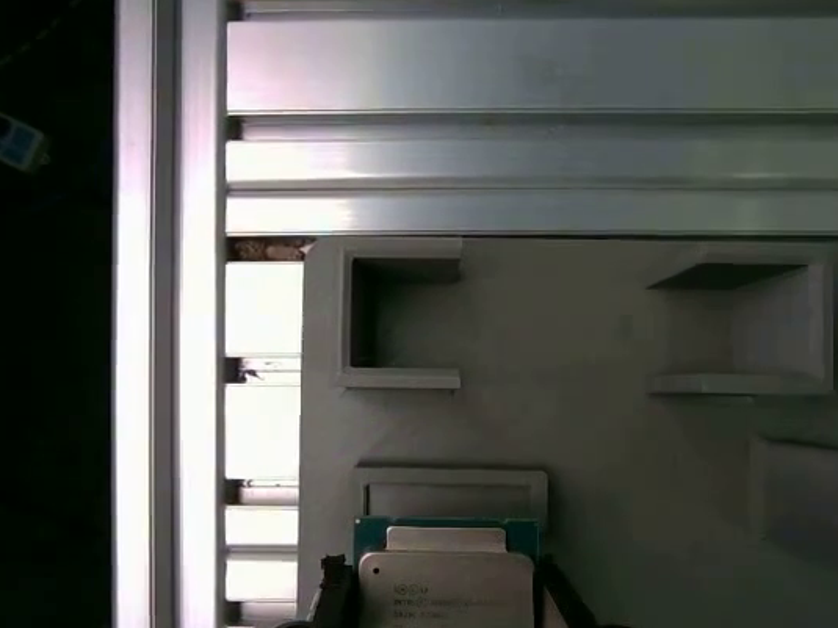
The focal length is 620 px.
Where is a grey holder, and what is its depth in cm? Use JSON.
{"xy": [771, 298], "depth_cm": 17.1}
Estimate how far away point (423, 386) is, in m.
0.158
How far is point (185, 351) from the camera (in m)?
0.204
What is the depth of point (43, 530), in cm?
103.4
